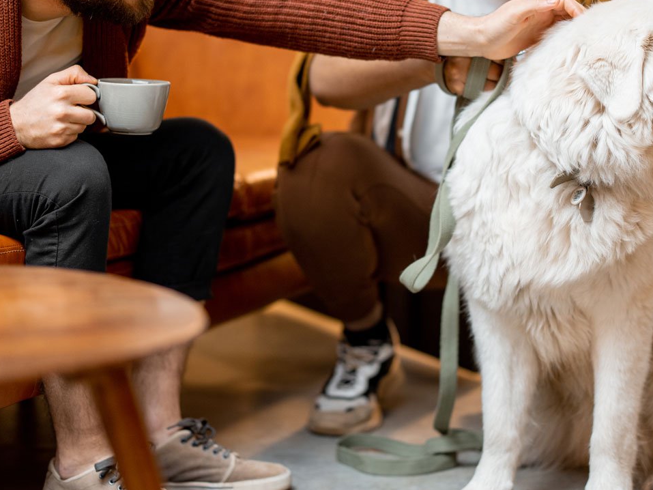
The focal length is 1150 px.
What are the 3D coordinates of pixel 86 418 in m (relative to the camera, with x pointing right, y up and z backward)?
(-0.39, -0.28, -1.89)

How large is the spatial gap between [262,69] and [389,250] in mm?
880

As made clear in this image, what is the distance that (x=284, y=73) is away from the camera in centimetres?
318

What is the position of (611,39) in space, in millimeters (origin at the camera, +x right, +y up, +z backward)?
(405, 292, -1614)

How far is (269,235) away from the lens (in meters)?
2.69

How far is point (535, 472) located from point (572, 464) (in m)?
0.07

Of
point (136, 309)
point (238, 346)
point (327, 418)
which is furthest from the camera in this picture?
point (238, 346)

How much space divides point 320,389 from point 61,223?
113 cm

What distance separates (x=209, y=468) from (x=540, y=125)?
0.86 metres

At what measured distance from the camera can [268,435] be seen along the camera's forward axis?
2452 millimetres

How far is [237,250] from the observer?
255 centimetres

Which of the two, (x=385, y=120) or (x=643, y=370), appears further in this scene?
(x=385, y=120)

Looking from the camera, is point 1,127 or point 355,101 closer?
point 1,127

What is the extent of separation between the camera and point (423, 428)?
2.47m

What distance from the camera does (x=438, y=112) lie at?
2483 mm

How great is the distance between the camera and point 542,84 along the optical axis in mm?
1675

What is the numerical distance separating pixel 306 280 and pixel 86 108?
1.18m

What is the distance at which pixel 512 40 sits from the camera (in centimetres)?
186

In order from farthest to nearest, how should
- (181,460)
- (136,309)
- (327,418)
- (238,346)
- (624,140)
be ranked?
1. (238,346)
2. (327,418)
3. (181,460)
4. (624,140)
5. (136,309)

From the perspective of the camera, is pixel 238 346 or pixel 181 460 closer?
pixel 181 460

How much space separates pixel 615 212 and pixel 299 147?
95 centimetres

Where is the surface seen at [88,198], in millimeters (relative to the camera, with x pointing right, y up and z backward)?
(-372, 73, -1812)

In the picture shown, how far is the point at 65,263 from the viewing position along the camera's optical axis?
1847mm
